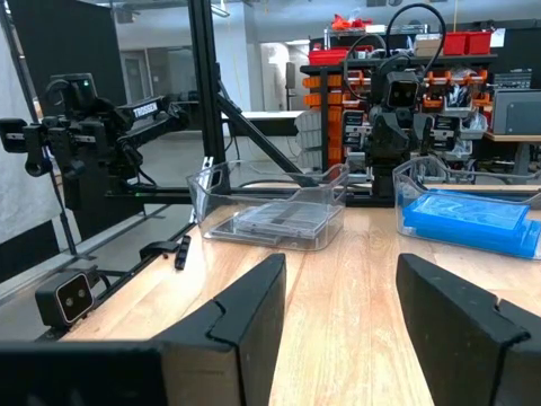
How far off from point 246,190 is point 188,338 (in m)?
0.727

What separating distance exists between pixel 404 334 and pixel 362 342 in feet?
0.148

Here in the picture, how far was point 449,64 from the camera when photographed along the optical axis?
79.08 inches

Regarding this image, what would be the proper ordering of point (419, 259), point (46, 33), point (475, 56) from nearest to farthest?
1. point (419, 259)
2. point (475, 56)
3. point (46, 33)

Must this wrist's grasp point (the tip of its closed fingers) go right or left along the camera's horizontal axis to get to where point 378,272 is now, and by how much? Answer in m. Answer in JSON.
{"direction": "right", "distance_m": 0.124}

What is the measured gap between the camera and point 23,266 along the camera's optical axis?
238.6cm

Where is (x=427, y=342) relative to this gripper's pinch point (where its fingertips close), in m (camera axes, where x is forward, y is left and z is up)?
(-0.025, -0.015, -0.013)

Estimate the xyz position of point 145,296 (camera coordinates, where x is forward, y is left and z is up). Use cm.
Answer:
(47.7, 15.4, -11.7)

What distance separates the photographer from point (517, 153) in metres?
2.059

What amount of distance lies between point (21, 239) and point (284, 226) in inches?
91.51

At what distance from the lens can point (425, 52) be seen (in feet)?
6.790

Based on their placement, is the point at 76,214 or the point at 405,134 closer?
the point at 405,134

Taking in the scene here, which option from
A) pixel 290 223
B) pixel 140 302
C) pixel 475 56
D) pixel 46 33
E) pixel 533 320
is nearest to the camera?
pixel 533 320

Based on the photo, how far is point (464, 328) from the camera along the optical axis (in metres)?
0.067

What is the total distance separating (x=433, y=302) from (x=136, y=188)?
2.868 feet

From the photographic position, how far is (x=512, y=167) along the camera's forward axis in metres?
2.154

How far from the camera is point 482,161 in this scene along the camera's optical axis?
2.156 m

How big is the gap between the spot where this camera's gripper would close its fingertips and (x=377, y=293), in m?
0.359

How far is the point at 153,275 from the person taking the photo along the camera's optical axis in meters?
0.526

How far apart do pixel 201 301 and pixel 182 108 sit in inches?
16.74

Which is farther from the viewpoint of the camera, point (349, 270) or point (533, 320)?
point (349, 270)

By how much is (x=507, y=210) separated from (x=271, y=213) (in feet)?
1.262

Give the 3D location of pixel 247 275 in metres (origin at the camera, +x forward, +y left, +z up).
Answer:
(0.090, 0.005, -0.018)

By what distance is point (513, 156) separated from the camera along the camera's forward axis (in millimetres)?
2105

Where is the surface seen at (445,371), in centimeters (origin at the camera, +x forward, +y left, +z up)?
(7.4, -3.8, -3.6)

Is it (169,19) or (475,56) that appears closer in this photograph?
(475,56)

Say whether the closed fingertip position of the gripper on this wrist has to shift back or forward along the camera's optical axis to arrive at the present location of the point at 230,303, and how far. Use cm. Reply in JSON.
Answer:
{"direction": "back", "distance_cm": 3.4}
